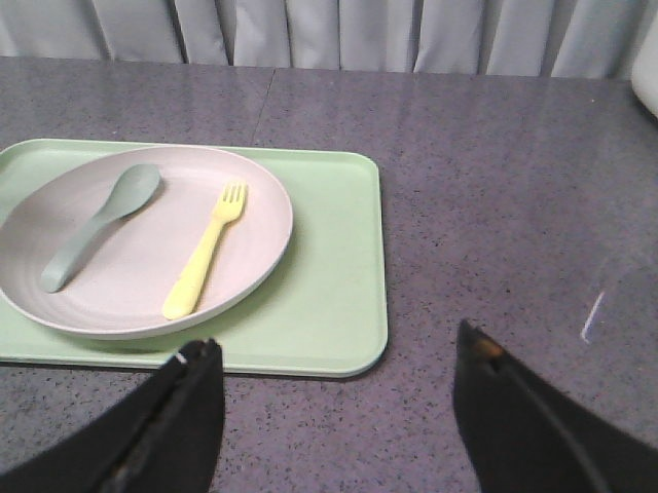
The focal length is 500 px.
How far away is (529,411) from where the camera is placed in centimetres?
7.9

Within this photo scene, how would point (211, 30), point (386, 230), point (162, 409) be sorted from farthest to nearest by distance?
point (211, 30)
point (386, 230)
point (162, 409)

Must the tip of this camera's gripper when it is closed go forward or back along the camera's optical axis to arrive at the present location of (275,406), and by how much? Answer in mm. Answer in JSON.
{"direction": "forward", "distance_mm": 199}

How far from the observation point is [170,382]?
0.300 ft

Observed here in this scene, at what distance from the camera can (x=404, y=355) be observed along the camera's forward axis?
34.5 centimetres

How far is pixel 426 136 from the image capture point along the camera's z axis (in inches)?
22.38

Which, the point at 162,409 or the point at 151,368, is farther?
the point at 151,368

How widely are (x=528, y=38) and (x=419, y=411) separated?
54.2 centimetres

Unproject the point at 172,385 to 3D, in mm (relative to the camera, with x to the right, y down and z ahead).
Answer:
(-27, 27, 90)

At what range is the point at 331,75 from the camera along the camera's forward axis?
0.687 m

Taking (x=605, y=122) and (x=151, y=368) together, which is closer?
(x=151, y=368)

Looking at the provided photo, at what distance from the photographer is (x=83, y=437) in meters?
0.076

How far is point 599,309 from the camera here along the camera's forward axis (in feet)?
1.243

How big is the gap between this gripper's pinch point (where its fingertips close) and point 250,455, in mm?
205

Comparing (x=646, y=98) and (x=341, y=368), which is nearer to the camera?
(x=341, y=368)

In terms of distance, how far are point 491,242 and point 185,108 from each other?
391 millimetres

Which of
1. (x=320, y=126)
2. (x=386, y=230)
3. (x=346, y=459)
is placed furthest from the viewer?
(x=320, y=126)

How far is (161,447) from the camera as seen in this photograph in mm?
81

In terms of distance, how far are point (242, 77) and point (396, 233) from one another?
0.360m

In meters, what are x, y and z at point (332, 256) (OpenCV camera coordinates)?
(0.006, 0.018, 0.416)

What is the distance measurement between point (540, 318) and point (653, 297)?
0.095 m

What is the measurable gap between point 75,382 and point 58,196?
0.614ft

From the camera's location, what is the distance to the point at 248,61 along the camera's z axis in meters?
0.709

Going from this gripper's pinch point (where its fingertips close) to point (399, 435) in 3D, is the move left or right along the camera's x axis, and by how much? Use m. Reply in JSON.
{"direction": "right", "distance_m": 0.041}

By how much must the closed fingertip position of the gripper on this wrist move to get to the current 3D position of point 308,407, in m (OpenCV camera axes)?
(-0.013, 0.075, 0.199)

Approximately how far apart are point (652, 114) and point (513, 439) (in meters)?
0.666

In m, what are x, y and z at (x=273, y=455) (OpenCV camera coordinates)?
(-0.030, 0.127, 0.292)
